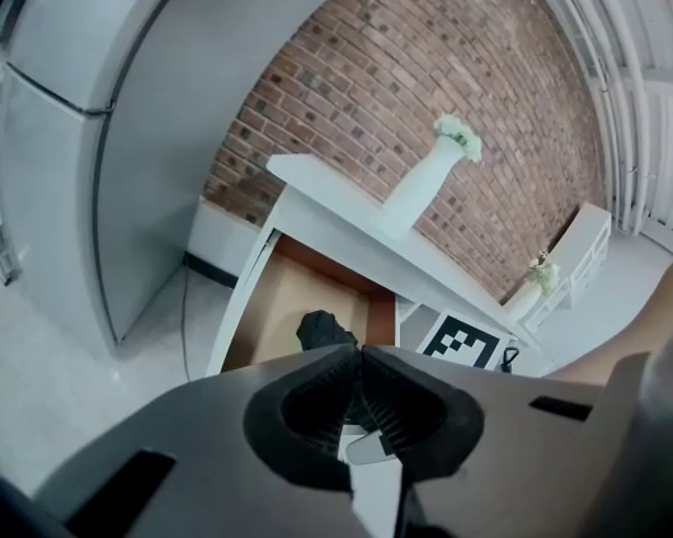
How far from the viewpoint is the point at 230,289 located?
36.21 inches

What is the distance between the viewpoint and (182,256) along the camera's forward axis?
0.773 meters

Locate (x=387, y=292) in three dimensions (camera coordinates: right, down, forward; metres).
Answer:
(0.120, 0.056, 0.440)

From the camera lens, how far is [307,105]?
561 millimetres

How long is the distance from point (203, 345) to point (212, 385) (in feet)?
2.613

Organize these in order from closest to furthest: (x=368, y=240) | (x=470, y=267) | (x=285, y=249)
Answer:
(x=368, y=240) < (x=285, y=249) < (x=470, y=267)

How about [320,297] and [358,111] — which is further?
[358,111]

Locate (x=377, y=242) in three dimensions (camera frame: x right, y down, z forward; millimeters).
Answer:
(60, -38, 271)

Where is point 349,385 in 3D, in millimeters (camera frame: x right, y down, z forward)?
(7, 67, 102)

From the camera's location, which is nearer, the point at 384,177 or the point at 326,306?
the point at 326,306

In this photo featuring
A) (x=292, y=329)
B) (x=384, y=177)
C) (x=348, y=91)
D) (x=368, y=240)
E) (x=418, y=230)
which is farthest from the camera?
(x=418, y=230)

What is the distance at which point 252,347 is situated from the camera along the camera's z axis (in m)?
0.310

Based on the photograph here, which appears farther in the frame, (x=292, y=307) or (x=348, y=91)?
(x=348, y=91)

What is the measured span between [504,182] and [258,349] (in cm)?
128.5

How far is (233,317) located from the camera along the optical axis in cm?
22.7

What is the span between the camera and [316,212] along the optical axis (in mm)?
246

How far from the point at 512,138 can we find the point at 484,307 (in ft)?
3.282

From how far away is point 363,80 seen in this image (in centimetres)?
51.2

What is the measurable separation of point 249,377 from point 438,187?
495 mm

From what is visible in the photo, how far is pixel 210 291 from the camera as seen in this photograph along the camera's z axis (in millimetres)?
835

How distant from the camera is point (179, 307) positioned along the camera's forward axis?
678 millimetres

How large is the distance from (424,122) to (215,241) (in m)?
1.033

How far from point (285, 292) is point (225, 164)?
2.075 feet
